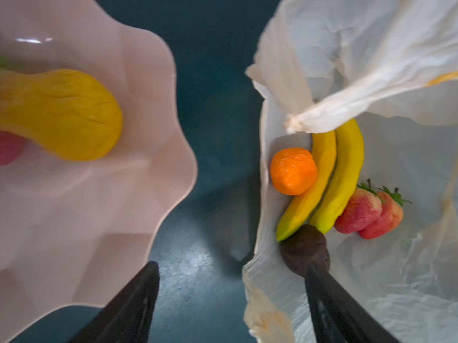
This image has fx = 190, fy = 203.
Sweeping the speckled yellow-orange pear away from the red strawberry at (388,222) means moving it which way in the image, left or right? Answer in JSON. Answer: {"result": "left"}
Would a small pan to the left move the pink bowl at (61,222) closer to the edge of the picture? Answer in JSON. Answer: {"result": "no"}
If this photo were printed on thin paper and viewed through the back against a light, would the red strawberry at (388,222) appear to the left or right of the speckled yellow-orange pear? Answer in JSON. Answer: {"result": "left"}
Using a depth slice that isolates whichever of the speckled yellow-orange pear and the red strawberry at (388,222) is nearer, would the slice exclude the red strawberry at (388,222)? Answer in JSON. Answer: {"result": "yes"}
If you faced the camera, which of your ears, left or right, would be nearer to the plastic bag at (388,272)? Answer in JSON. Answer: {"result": "left"}
